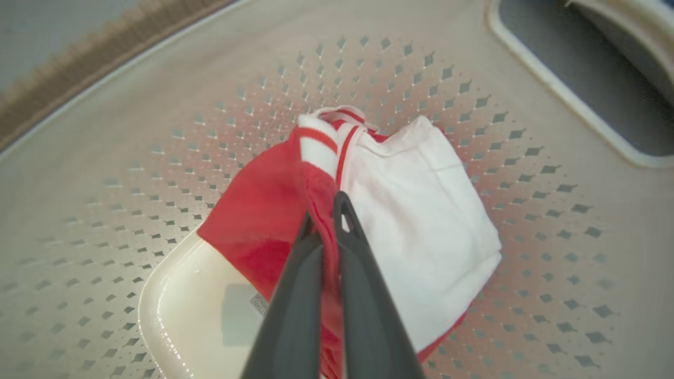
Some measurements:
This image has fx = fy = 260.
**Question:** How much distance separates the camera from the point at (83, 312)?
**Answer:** 143 millimetres

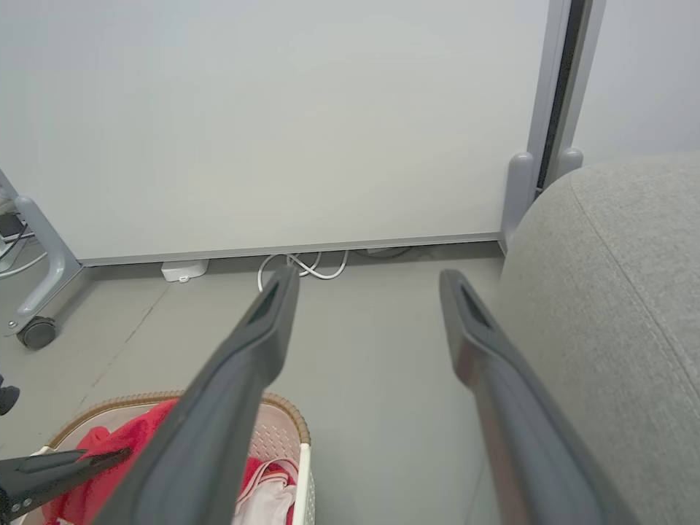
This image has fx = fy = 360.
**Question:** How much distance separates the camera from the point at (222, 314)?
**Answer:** 726 millimetres

